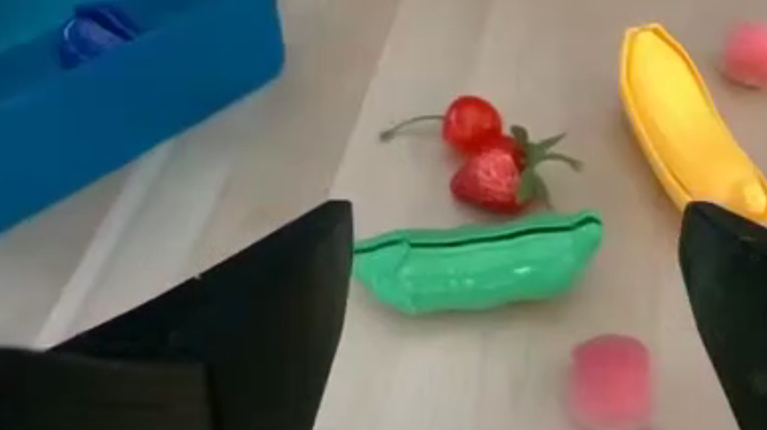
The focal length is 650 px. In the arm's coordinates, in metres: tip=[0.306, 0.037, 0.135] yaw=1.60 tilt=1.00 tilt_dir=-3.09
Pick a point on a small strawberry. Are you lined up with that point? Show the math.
Small strawberry: pixel (495, 178)
Where the gripper would land if lowered vertically: (494, 421)
Gap right in the picture ≈ 0.003 m
Gap up in the picture ≈ 0.081 m
Picture right, in the arm's axes = (cos(yaw), sin(yaw)) = (cos(1.60), sin(1.60)) = (-0.029, 1.000)
Picture up, in the arm's axes = (-sin(yaw), cos(yaw)) = (-1.000, -0.029)
Move = gap right * picture right + gap up * picture up = 0.003 * (-0.029, 1.000) + 0.081 * (-1.000, -0.029) = (-0.081, 0.001) m
Goal = tip + move = (0.306, 0.037) + (-0.081, 0.001) = (0.225, 0.038) m
Length of the move = sqrt((-0.081)^2 + 0.001^2) = 0.081 m
Lined up (within 0.02 m)? 0.081 >= 0.02, so no
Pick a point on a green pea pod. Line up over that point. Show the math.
Green pea pod: pixel (475, 261)
Where the gripper would land if lowered vertically: (494, 421)
Gap right in the picture ≈ -0.005 m
Gap up in the picture ≈ 0.046 m
Picture right, in the arm's axes = (cos(yaw), sin(yaw)) = (cos(1.60), sin(1.60)) = (-0.029, 1.000)
Picture up, in the arm's axes = (-sin(yaw), cos(yaw)) = (-1.000, -0.029)
Move = gap right * picture right + gap up * picture up = -0.005 * (-0.029, 1.000) + 0.046 * (-1.000, -0.029) = (-0.046, -0.006) m
Goal = tip + move = (0.306, 0.037) + (-0.046, -0.006) = (0.260, 0.031) m
Length of the move = sqrt((-0.046)^2 + (-0.006)^2) = 0.046 m
Already lined up (within 0.02 m)? 0.046 >= 0.02, so no
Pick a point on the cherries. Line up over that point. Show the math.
Cherries: pixel (473, 126)
Where the gripper would land if lowered vertically: (494, 421)
Gap right in the picture ≈ -0.004 m
Gap up in the picture ≈ 0.109 m
Picture right, in the arm's axes = (cos(yaw), sin(yaw)) = (cos(1.60), sin(1.60)) = (-0.029, 1.000)
Picture up, in the arm's axes = (-sin(yaw), cos(yaw)) = (-1.000, -0.029)
Move = gap right * picture right + gap up * picture up = -0.004 * (-0.029, 1.000) + 0.109 * (-1.000, -0.029) = (-0.109, -0.007) m
Goal = tip + move = (0.306, 0.037) + (-0.109, -0.007) = (0.197, 0.030) m
Length of the move = sqrt((-0.109)^2 + (-0.007)^2) = 0.109 m
Already lined up (within 0.02 m)? 0.109 >= 0.02, so no
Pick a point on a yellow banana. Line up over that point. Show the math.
Yellow banana: pixel (694, 130)
Where the gripper would land if lowered vertically: (494, 421)
Gap right in the picture ≈ 0.080 m
Gap up in the picture ≈ 0.095 m
Picture right, in the arm's axes = (cos(yaw), sin(yaw)) = (cos(1.60), sin(1.60)) = (-0.029, 1.000)
Picture up, in the arm's axes = (-sin(yaw), cos(yaw)) = (-1.000, -0.029)
Move = gap right * picture right + gap up * picture up = 0.080 * (-0.029, 1.000) + 0.095 * (-1.000, -0.029) = (-0.097, 0.077) m
Goal = tip + move = (0.306, 0.037) + (-0.097, 0.077) = (0.209, 0.114) m
Length of the move = sqrt((-0.097)^2 + 0.077^2) = 0.124 m
Already lined up (within 0.02 m)? 0.124 >= 0.02, so no
